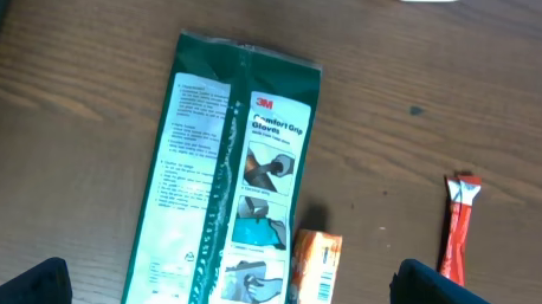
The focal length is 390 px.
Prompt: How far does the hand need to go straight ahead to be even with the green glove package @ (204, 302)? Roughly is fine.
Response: 15 centimeters

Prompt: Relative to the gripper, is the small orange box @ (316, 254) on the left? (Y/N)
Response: N

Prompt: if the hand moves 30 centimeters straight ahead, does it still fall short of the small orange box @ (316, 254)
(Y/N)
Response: N

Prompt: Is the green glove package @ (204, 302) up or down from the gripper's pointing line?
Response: down

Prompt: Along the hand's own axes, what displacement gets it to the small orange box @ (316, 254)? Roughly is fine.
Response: 7 centimeters right, 15 centimeters down, 18 centimeters forward

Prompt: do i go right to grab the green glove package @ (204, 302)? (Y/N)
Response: N

